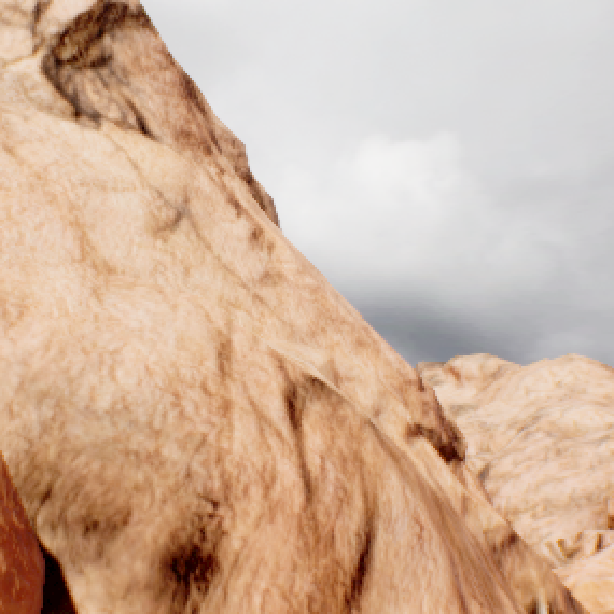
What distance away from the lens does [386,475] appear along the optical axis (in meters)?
6.32

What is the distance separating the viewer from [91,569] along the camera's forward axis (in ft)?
13.4

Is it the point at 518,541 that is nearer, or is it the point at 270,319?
the point at 270,319

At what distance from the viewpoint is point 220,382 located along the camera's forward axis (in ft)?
18.8

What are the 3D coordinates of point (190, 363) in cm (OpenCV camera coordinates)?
(-99, 46, 568)

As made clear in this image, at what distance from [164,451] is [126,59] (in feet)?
21.5

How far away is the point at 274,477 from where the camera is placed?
18.0 feet

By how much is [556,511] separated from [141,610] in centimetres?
3419

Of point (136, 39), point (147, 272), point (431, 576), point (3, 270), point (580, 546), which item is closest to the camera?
point (3, 270)

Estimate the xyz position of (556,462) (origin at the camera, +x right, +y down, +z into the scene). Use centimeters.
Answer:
(1291, 813, 3867)

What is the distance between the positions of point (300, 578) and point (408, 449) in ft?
11.0

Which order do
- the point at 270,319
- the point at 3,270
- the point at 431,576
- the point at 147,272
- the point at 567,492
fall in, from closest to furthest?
the point at 3,270 → the point at 431,576 → the point at 147,272 → the point at 270,319 → the point at 567,492

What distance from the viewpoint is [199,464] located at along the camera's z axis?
507 centimetres

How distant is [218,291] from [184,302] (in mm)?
1427

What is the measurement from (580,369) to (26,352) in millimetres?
49354

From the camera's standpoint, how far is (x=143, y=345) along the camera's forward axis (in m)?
5.52

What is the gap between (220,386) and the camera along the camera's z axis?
18.7ft

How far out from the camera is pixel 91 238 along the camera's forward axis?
6.62m

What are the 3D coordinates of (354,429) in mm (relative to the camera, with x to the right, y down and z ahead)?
(390, 1109, 6423)

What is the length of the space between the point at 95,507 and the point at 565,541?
32.1m

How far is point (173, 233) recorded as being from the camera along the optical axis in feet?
25.0

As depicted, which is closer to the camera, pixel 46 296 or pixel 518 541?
pixel 46 296

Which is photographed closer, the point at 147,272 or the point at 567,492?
the point at 147,272
